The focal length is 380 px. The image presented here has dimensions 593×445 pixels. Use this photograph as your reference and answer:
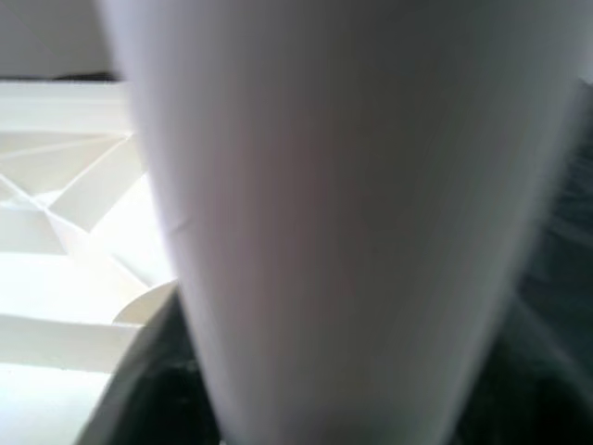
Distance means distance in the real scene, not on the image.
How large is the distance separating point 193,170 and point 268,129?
0.020 metres

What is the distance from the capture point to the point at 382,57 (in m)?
0.048

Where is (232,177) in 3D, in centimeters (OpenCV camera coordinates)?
(-1.0, -0.6, 6.0)

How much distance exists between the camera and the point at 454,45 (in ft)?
0.163

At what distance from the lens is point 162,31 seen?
65 mm

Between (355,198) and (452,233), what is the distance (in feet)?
0.072

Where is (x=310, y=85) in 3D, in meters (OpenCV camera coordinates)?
(0.002, -0.018, 0.050)

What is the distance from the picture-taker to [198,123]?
2.56 inches

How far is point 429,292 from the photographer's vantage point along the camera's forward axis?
0.063m

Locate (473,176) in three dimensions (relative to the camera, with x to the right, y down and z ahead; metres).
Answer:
(0.031, -0.007, 0.066)

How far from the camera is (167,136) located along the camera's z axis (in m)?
0.074

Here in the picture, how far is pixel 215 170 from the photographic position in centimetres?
6.3

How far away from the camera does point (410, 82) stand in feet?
0.165

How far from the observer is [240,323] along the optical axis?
0.061 m

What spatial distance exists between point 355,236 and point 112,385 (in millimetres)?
48

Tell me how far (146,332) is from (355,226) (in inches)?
1.69
